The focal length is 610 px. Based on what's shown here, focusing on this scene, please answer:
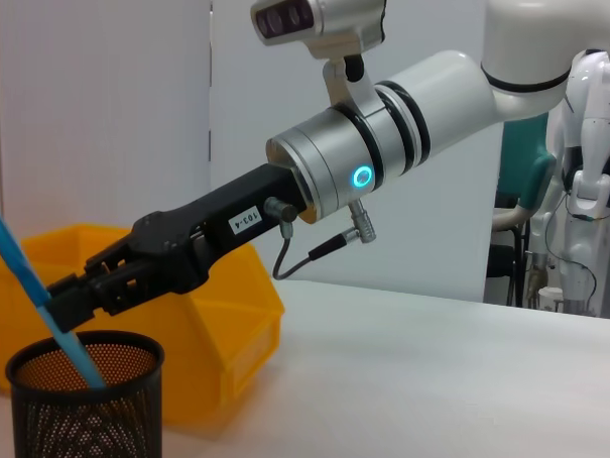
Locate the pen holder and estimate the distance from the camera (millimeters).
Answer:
(85,415), 313 millimeters

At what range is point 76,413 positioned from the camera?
1.022 ft

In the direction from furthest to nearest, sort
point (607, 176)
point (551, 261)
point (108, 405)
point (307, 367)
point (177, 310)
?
point (551, 261) > point (607, 176) > point (307, 367) > point (177, 310) > point (108, 405)

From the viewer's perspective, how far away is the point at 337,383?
0.557 metres

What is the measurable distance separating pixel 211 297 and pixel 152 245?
24.0cm

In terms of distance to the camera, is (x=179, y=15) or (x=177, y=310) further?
(x=179, y=15)

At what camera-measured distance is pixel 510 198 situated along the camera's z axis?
1642 millimetres

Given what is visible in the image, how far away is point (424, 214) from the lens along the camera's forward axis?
82.5 cm

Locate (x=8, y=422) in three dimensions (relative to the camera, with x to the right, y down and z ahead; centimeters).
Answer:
(-22.7, 14.8, 47.3)

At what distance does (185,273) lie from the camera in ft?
1.141

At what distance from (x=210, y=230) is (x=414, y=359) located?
335 millimetres

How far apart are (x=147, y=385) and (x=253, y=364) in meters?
0.184

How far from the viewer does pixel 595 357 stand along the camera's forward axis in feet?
2.118

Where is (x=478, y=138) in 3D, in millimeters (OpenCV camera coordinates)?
(221, -115, 789)

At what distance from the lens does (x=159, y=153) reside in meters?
0.759

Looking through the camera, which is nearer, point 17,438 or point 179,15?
point 17,438

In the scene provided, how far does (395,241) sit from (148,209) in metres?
0.331

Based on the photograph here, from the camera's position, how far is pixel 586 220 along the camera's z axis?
1745 mm
